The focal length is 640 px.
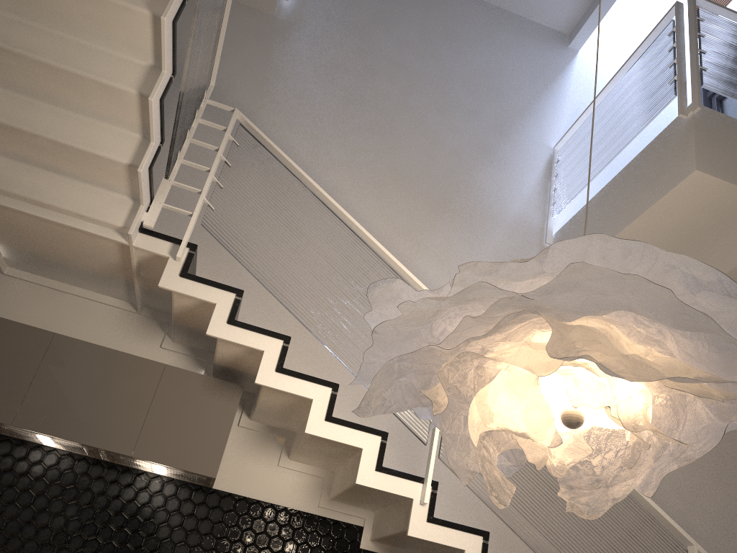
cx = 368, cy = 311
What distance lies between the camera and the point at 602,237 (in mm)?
1179

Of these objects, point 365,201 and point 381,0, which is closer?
point 365,201

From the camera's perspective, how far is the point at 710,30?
13.1 feet

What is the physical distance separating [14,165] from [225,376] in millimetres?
1551

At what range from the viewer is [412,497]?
305cm

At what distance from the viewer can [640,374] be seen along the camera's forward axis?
1.21 metres

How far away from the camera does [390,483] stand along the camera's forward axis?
305 cm

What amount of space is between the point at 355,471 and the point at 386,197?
228 centimetres

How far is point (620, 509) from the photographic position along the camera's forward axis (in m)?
3.27

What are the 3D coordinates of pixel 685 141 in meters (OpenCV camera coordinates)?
(1.84, -0.99, 3.69)

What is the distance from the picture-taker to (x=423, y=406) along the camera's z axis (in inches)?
69.0

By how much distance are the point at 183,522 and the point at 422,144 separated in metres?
3.33

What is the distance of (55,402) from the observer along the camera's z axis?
3.29 m

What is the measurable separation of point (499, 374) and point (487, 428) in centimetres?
13

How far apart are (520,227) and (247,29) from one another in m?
2.70

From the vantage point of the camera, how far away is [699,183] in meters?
3.59

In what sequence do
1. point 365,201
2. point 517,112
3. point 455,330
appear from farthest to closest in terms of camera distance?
point 517,112, point 365,201, point 455,330

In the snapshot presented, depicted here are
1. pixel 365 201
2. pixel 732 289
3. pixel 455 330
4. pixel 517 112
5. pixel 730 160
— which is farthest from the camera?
pixel 517 112

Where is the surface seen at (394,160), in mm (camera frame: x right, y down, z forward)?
(206, -1188, 5005)

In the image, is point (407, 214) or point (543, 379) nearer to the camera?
point (543, 379)

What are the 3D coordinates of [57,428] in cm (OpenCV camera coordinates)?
(-159, 59, 325)

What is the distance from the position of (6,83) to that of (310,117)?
2.43 m

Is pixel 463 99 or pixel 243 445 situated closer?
pixel 243 445
